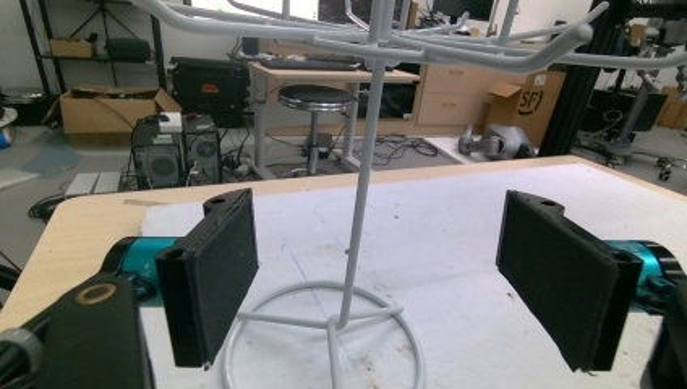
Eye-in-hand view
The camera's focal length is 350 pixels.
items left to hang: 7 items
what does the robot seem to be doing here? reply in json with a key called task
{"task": "working at a light-coloured wire rack on a table, maybe to hang something on it or take something off"}
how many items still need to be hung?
there are 7 items left to hang.
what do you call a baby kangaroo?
a baby kangaroo is called a joey.
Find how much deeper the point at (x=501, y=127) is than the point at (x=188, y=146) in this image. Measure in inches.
Around 40.8 in.
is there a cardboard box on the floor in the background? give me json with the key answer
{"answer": "yes"}
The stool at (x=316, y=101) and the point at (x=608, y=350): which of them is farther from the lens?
The stool at (x=316, y=101).
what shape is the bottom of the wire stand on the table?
it's a round ring.
